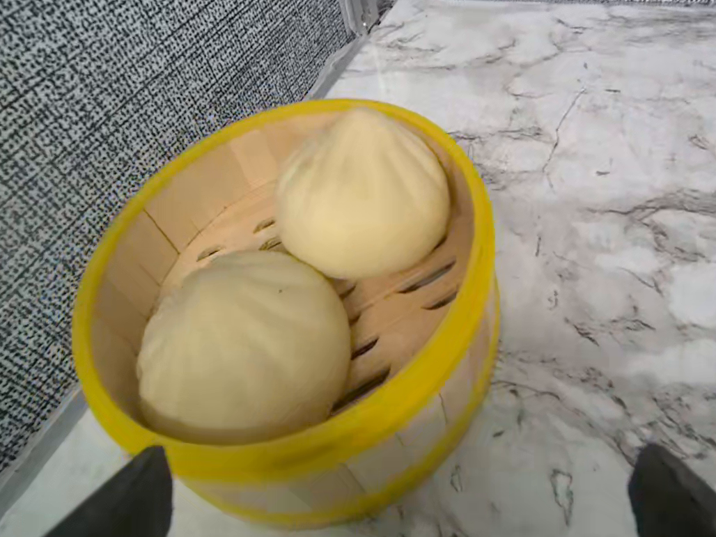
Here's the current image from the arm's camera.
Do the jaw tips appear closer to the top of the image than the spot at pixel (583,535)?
yes

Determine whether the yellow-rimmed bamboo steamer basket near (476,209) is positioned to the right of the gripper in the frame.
yes

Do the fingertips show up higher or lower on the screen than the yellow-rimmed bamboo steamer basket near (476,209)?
lower

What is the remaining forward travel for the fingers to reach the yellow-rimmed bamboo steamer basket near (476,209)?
8.4 centimeters

